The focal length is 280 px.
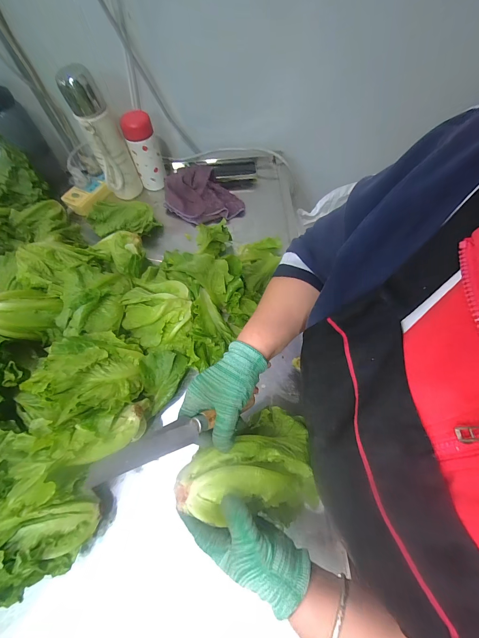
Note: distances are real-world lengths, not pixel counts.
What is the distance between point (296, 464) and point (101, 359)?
1.001 ft

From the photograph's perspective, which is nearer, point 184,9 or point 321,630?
point 321,630

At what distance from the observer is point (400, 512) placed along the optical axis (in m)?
0.186

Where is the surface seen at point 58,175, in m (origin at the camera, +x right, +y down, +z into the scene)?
(-0.464, -0.368, 0.707)

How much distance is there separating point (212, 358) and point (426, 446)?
326 millimetres

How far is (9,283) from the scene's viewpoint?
49.4 centimetres

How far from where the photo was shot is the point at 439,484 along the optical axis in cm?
17.5

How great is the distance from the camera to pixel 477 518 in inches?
6.09

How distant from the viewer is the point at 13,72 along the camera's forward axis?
558 millimetres

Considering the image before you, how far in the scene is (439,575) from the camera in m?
0.169

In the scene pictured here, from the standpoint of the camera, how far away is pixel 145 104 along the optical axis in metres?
0.646

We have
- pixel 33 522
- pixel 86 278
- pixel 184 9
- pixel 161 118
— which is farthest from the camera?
pixel 161 118

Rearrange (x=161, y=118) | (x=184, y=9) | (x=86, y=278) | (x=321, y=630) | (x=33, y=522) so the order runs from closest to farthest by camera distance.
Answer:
1. (x=321, y=630)
2. (x=33, y=522)
3. (x=86, y=278)
4. (x=184, y=9)
5. (x=161, y=118)

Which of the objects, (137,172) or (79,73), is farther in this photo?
(137,172)

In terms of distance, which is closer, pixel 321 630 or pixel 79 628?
pixel 321 630

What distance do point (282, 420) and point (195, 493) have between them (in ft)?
0.459

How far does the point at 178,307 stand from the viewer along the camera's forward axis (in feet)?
1.548

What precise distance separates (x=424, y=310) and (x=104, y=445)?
1.290ft

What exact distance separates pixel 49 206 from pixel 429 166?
73.5cm

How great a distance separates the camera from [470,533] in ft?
0.508

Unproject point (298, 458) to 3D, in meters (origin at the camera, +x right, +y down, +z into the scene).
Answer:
(0.067, 0.158, 0.313)

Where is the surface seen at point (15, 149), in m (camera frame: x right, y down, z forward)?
(-0.499, -0.378, 0.615)

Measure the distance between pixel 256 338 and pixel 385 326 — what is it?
0.482 feet
